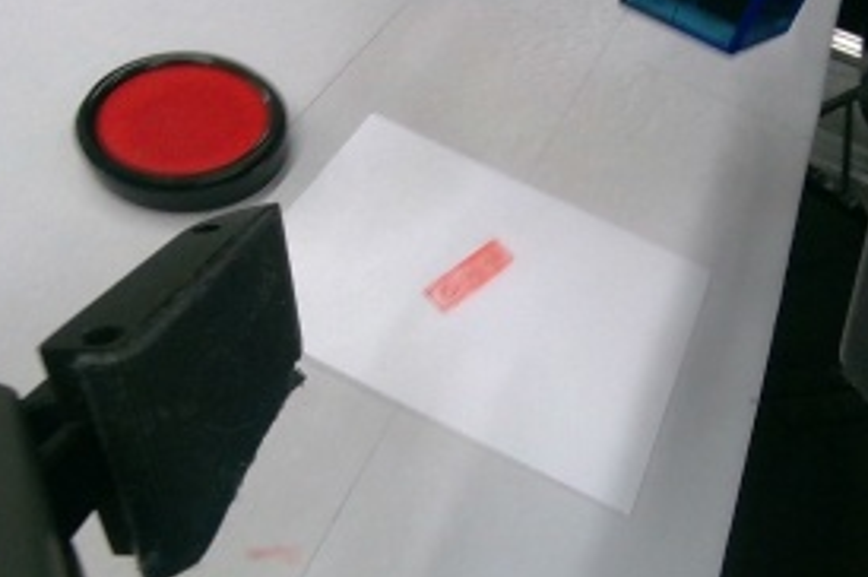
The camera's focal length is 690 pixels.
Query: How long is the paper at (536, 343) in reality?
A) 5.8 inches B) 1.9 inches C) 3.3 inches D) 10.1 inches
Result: A)
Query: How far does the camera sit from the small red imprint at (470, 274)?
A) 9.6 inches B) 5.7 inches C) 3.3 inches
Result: A)
